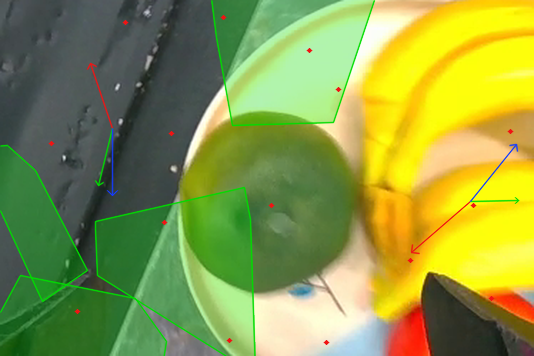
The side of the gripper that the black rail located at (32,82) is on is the left.
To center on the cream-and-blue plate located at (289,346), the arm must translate right.
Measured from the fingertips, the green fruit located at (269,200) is 6 cm away.
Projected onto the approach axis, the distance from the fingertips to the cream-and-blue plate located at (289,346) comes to 5 cm.
